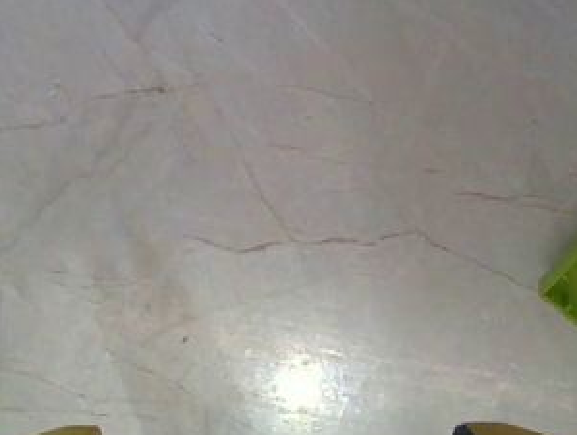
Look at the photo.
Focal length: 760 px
[request] Which is the more faraway one, pixel (383, 16) or pixel (321, 401)?
[reply] pixel (321, 401)
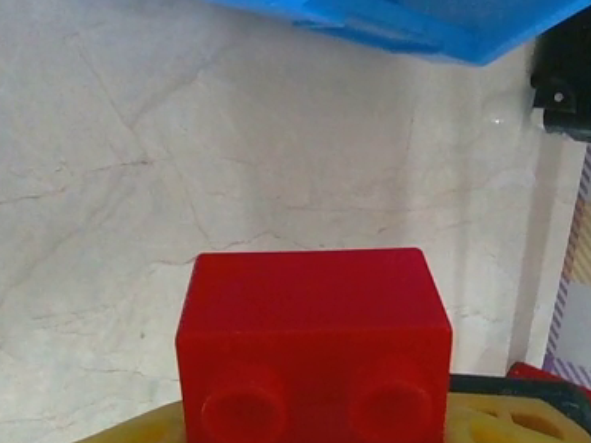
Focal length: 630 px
[request] Which is the more faraway one, pixel (108, 410) or pixel (54, 115)?
[reply] pixel (108, 410)
